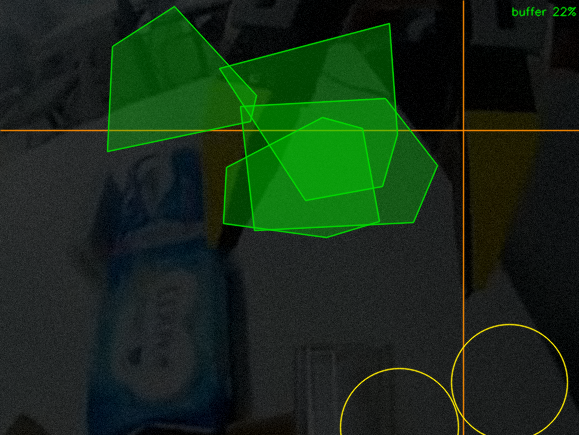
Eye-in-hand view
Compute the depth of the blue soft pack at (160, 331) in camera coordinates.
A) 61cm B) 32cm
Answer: B) 32cm
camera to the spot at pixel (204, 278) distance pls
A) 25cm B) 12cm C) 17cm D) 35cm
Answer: D) 35cm
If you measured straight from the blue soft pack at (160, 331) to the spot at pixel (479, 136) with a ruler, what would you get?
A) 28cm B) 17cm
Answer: A) 28cm
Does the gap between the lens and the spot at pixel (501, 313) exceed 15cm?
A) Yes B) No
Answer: A) Yes
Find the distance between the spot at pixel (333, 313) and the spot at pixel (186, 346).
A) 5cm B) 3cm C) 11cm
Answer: C) 11cm
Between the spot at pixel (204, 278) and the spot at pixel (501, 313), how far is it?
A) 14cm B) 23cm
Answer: B) 23cm
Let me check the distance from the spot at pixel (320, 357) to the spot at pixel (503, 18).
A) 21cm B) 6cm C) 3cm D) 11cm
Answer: D) 11cm
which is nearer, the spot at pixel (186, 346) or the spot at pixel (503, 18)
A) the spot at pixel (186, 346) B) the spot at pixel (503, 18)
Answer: B) the spot at pixel (503, 18)
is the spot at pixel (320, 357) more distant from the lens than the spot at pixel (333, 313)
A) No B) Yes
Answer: A) No
